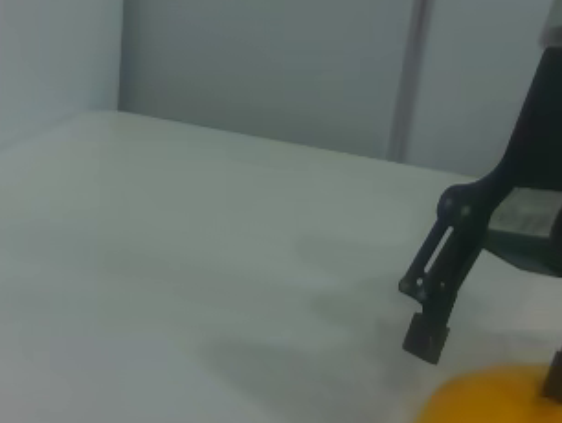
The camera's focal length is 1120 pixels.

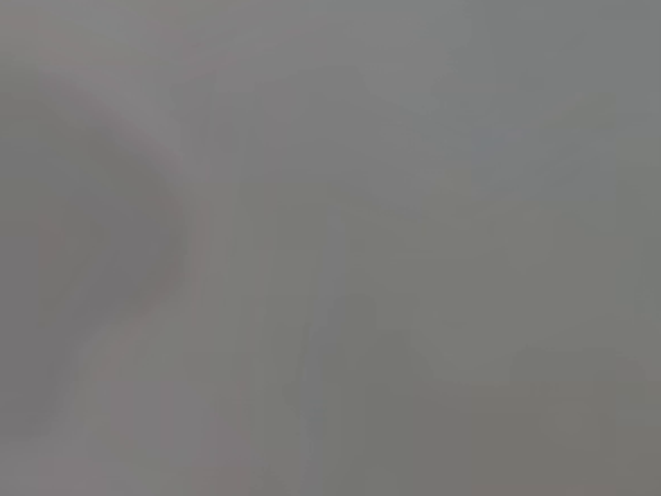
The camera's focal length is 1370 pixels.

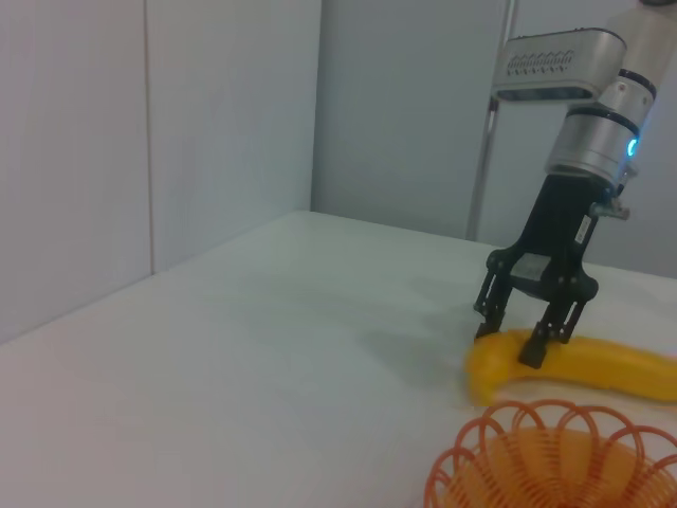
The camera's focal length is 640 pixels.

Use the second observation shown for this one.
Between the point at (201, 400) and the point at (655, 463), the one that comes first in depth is the point at (201, 400).
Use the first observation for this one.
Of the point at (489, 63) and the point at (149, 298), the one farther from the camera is the point at (489, 63).
